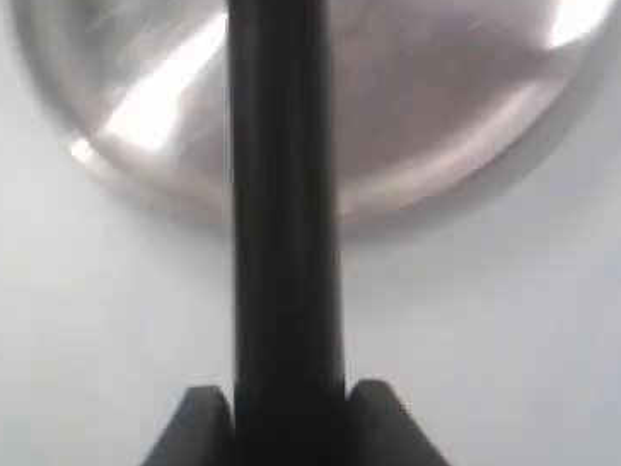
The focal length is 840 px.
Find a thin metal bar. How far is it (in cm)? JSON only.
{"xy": [289, 390], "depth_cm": 10.9}
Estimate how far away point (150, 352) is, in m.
0.34
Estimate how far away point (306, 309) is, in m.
0.11
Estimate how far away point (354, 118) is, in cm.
35.4
